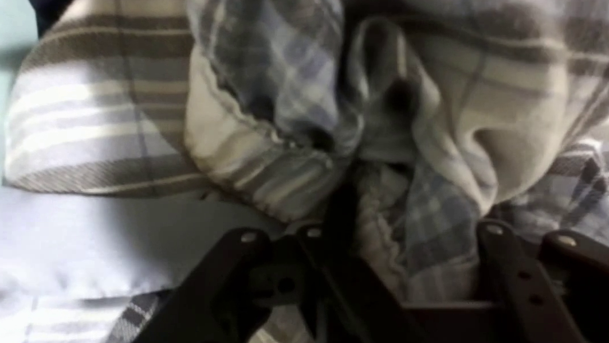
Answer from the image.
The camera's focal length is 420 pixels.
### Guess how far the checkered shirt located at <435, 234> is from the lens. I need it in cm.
11.9 cm

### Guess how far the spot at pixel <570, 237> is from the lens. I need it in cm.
12.2 cm

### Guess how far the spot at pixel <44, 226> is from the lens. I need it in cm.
15.0 cm

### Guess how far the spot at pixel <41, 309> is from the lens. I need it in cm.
14.7 cm

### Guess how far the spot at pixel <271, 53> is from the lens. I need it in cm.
12.8 cm

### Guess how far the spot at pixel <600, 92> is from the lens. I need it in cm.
12.0 cm

